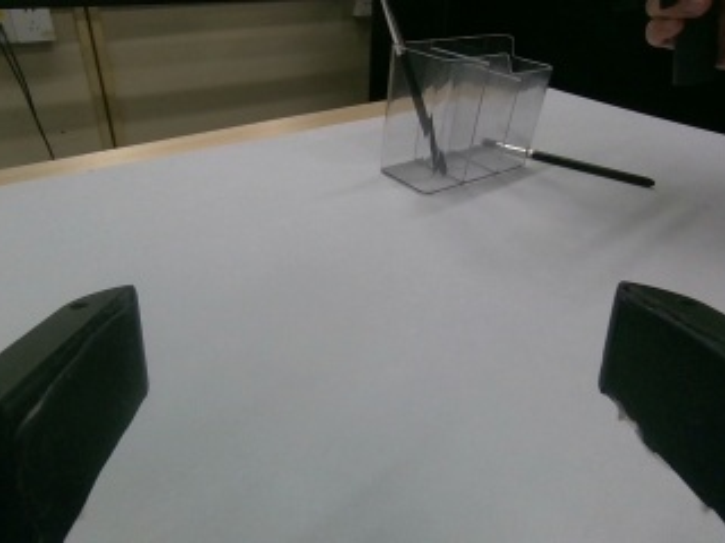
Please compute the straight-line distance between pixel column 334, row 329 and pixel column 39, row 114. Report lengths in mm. 1354 mm
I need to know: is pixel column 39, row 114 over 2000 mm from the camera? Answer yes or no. no
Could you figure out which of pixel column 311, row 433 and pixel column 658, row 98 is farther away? pixel column 658, row 98
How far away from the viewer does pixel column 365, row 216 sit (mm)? 349 mm
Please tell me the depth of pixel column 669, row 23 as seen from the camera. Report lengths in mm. 351 mm
